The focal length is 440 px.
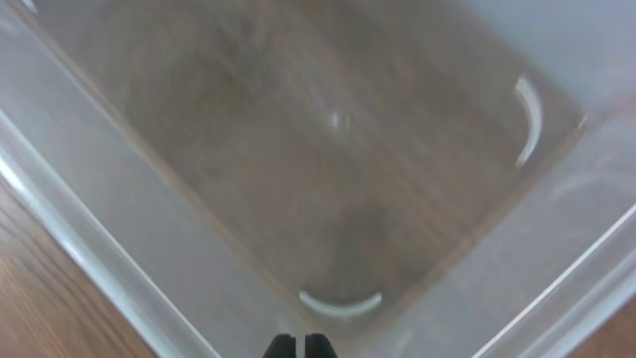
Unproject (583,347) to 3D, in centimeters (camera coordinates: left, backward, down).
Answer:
(-12.2, -20.5, 7.8)

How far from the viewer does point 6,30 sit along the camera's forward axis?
0.243 m

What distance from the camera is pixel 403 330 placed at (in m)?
0.211

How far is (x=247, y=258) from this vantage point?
220 mm

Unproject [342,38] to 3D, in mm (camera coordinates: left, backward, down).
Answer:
(-12, -228, -71)

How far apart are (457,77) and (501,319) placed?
11.8cm

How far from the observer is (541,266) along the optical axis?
0.210 meters

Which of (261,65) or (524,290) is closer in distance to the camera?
(524,290)

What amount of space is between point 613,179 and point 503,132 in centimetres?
5.4

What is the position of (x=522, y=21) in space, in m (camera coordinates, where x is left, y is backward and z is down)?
(-0.100, -0.223, -0.077)

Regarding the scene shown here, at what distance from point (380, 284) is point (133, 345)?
0.131 meters

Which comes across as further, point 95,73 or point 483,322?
point 95,73

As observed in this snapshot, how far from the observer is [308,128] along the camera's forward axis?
0.738 feet

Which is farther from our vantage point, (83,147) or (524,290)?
(83,147)

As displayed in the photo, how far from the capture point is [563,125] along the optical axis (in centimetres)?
21.6

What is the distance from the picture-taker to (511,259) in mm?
211

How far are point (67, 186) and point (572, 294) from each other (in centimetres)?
26.0

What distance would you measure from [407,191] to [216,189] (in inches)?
3.79

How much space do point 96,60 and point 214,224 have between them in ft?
0.371

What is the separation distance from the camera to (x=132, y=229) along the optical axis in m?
0.226

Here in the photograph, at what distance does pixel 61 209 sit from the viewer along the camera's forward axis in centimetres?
22.9
